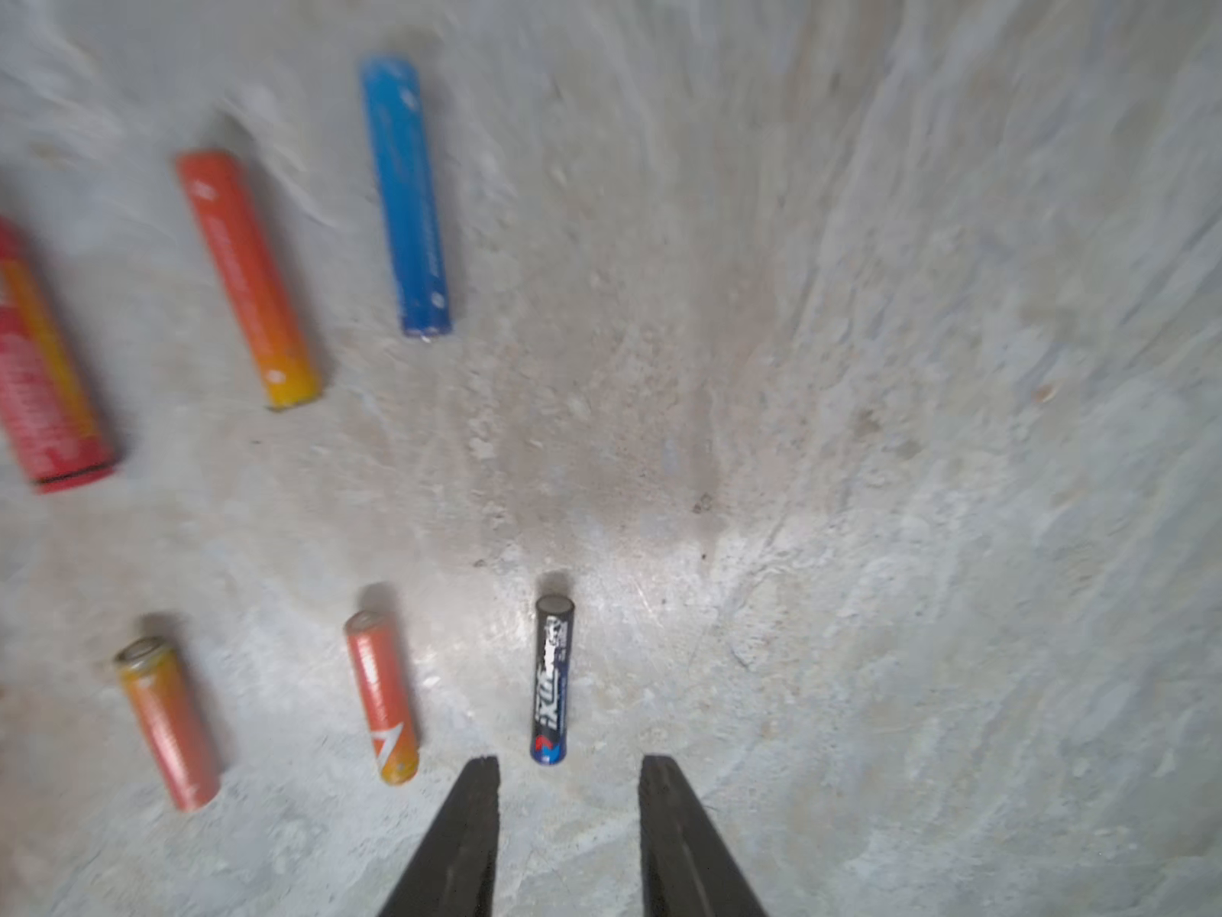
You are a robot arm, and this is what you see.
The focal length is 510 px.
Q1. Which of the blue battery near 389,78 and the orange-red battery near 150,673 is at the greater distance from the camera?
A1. The orange-red battery.

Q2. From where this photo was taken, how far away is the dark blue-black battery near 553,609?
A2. About 128 mm.

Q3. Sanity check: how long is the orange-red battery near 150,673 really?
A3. About 45 mm.

